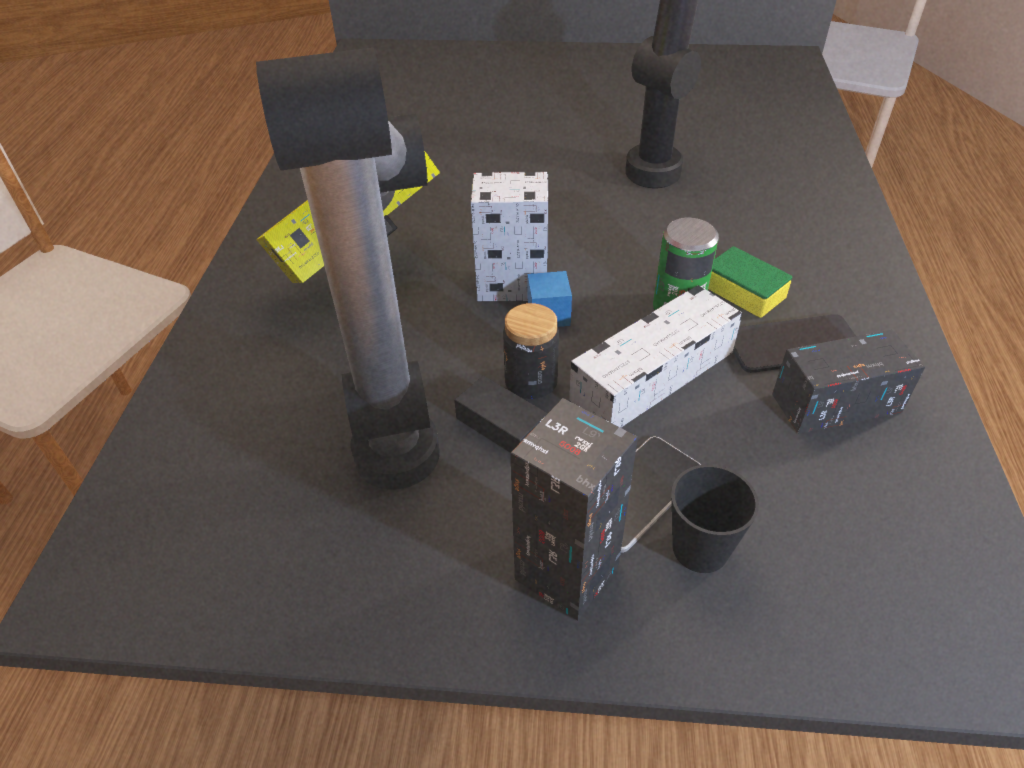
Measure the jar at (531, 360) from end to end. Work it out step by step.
Real span ≈ 11.1 cm
Opposite edges: (531, 303), (531, 398)
Span in the image = 398 - 303 = 95 px
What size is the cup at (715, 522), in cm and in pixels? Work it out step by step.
Real span ≈ 10.1 cm
Opposite edges: (715, 465), (715, 571)
Span in the image = 571 - 465 = 106 px
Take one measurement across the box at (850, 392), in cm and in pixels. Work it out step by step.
Real span ≈ 9.4 cm
Opposite edges: (840, 339), (856, 421)
Span in the image = √((856 - 840)² + (421 - 339)²) = 84 px
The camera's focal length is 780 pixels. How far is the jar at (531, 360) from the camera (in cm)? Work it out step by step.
Distance = focal length · real span / span in the image = 780 · 11.1 / 95 = 91.1 cm
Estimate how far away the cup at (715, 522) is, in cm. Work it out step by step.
Distance = focal length · real span / span in the image = 780 · 10.1 / 106 = 74.3 cm
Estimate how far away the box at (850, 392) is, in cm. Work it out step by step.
Distance = focal length · real span / span in the image = 780 · 9.4 / 84 = 87.3 cm
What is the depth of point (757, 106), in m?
1.403
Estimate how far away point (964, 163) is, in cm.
274.4
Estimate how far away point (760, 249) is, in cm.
110.9
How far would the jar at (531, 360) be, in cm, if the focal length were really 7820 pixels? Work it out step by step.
Distance = focal length · real span / span in the image = 7820 · 11.1 / 95 = 913.7 cm
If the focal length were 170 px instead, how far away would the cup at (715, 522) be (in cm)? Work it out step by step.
Distance = focal length · real span / span in the image = 170 · 10.1 / 106 = 16.2 cm
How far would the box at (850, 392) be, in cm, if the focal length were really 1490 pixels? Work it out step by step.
Distance = focal length · real span / span in the image = 1490 · 9.4 / 84 = 166.7 cm
